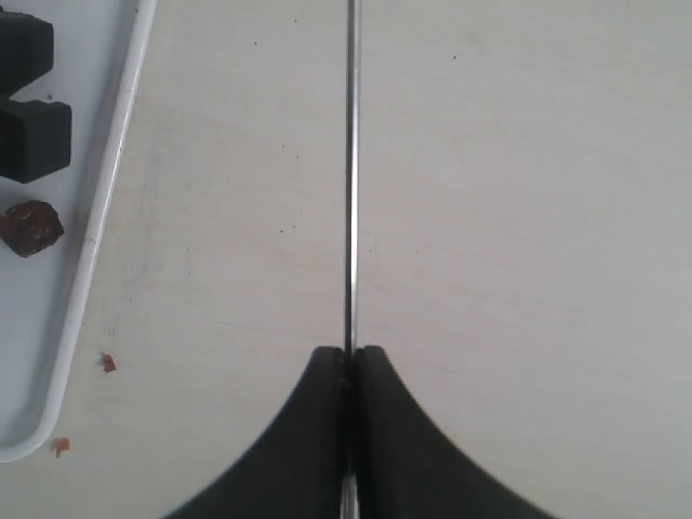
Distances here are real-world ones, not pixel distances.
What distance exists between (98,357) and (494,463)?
192 mm

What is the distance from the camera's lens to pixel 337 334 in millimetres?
248

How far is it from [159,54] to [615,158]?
0.21 meters

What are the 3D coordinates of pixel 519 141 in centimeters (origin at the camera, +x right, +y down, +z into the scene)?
(7.8, -4.3, 23.7)

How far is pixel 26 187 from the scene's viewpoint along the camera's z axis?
0.819ft

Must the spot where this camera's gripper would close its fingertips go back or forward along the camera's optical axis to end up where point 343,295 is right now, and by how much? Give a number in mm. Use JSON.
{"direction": "forward", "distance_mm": 126}

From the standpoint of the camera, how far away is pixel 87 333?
255 millimetres

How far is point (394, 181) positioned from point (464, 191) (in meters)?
0.03

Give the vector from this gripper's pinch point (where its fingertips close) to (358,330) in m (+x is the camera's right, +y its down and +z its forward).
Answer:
(0.005, 0.009, 0.127)

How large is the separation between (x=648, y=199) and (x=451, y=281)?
3.63 inches

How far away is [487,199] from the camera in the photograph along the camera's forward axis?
0.24 m

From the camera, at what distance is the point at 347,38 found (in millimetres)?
238

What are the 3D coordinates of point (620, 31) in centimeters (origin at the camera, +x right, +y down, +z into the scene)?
(11.9, -8.9, 23.1)

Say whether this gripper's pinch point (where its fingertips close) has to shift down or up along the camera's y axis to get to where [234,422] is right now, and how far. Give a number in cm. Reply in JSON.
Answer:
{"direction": "down", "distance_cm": 5.3}

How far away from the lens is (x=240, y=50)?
0.793ft

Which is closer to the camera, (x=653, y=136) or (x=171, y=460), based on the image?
(x=653, y=136)

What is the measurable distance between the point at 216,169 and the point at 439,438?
19.1cm

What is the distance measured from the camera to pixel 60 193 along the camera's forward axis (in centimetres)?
24.9

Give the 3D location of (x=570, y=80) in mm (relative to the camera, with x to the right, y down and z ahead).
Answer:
(98, -68, 234)

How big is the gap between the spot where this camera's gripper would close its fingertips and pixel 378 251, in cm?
12.7

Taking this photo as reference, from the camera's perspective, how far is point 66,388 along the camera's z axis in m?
0.26

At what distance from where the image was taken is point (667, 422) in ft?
0.79

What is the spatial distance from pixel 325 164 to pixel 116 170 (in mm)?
94
